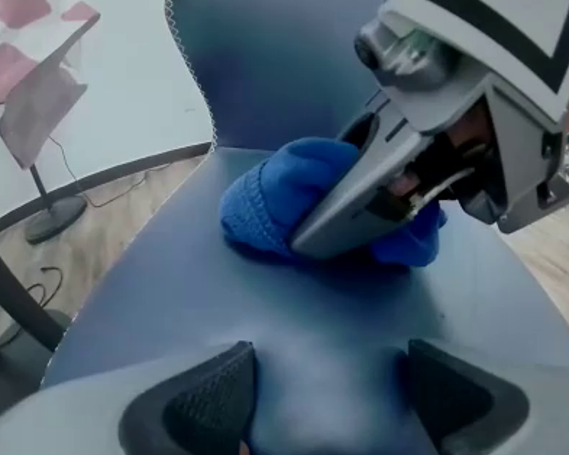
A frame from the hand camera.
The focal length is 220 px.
Next, the distance between the point at (139,263) and the point at (327,376). Answer in meters.
0.149 metres

Next, the distance between the point at (215,83) and the point at (159,313). Answer in meters.
0.288 metres

Next, the distance between the point at (235,154) and the point at (323,49). Answer in meters.
0.185 metres

